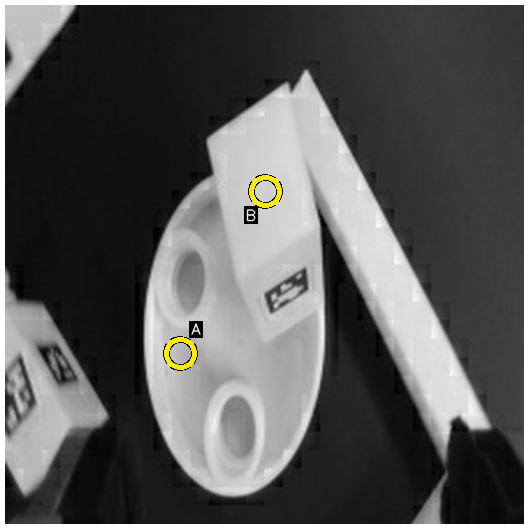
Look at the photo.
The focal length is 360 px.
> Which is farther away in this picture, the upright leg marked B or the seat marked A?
the seat
